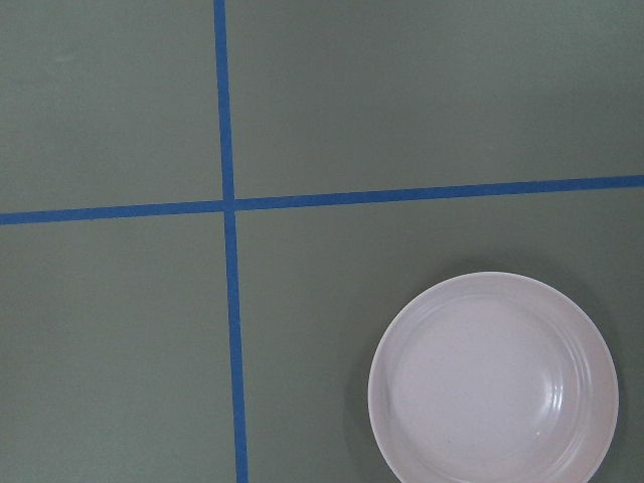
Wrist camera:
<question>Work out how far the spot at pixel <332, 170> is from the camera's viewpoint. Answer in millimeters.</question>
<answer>I'd say 417 mm.</answer>
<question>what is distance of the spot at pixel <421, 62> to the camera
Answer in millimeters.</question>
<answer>The camera is 418 mm from the spot at pixel <421, 62>.</answer>
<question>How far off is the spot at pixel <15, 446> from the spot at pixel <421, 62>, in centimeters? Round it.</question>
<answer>It's about 50 cm.</answer>
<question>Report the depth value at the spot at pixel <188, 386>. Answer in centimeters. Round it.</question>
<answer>Maybe 41 cm.</answer>
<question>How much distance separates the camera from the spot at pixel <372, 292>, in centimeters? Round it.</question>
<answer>It's roughly 41 cm from the lens.</answer>
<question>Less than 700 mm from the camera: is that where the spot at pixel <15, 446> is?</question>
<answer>Yes.</answer>
